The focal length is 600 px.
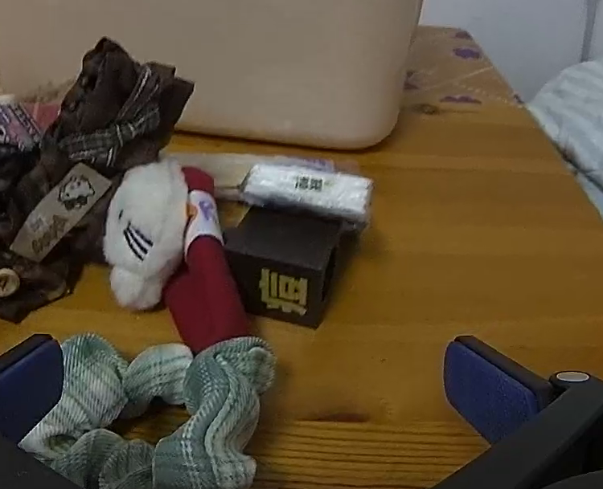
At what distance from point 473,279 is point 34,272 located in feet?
0.646

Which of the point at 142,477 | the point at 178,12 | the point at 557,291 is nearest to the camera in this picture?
the point at 142,477

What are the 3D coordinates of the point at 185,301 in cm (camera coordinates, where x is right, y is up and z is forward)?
(-4.4, -2.2, 22.6)

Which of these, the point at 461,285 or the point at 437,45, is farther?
the point at 437,45

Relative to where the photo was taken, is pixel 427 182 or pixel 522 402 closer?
pixel 522 402

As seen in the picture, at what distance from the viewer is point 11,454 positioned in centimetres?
6.8

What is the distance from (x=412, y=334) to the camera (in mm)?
244

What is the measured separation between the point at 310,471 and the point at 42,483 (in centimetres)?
14.0

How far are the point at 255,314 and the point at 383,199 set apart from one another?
112 mm

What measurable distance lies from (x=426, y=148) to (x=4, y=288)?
0.861 feet

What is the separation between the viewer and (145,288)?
0.234m

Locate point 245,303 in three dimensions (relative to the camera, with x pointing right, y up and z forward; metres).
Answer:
(-0.023, -0.024, 0.245)

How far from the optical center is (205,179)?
0.261 meters

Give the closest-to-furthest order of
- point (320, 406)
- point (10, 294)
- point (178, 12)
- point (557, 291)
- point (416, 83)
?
point (320, 406) → point (10, 294) → point (557, 291) → point (178, 12) → point (416, 83)

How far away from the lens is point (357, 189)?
0.232m

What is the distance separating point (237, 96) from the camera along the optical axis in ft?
1.112

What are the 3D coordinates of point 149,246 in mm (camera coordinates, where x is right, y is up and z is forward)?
(-59, -1, 228)

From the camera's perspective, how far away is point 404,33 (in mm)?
318

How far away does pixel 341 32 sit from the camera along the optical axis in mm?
302

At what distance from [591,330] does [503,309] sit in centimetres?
4.3

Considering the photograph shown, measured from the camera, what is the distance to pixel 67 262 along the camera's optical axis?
0.834ft

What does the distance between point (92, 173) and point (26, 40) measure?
17.1 centimetres
